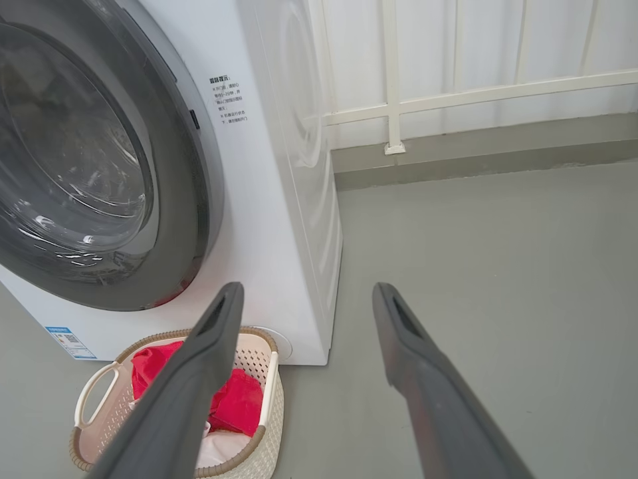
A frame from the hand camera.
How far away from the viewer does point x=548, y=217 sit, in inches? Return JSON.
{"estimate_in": 34.5}

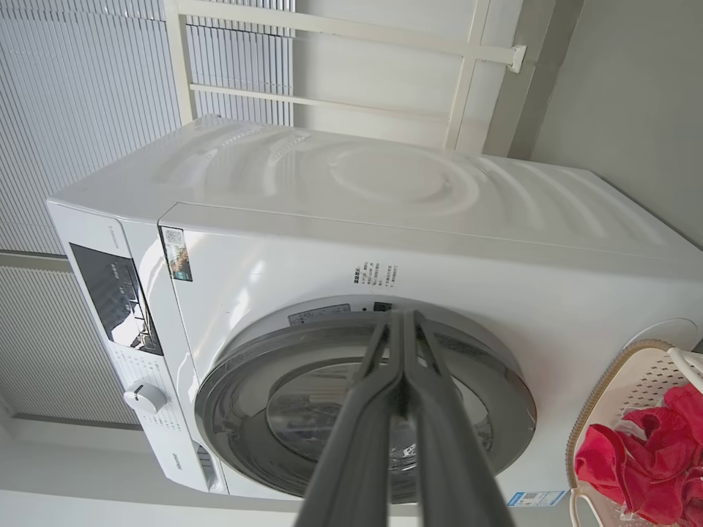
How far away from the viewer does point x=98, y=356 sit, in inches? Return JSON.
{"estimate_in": 75.0}

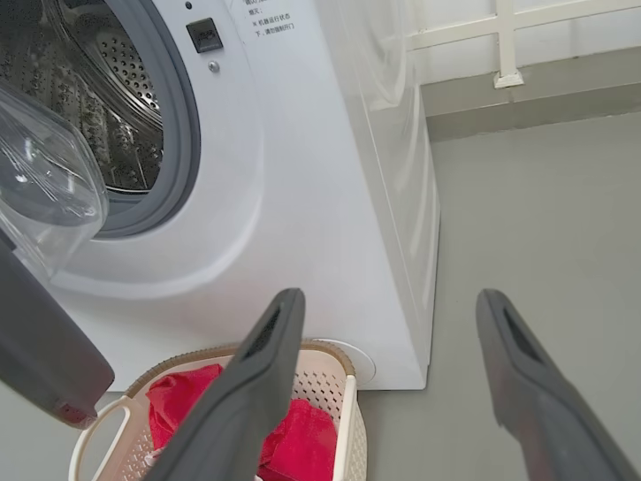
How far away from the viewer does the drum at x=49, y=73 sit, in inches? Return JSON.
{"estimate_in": 26.5}

